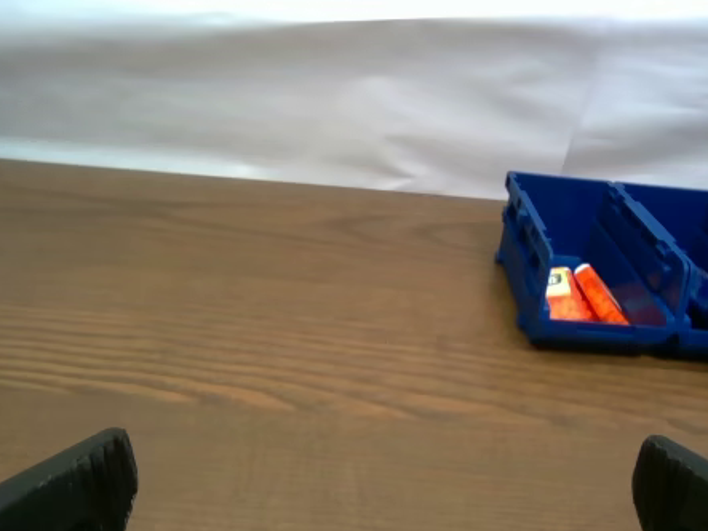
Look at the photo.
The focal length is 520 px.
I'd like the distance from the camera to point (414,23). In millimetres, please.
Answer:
521
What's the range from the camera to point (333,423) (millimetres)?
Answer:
315
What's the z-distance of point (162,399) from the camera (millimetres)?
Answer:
324
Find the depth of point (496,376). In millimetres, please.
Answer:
356
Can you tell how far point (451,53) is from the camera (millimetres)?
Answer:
532
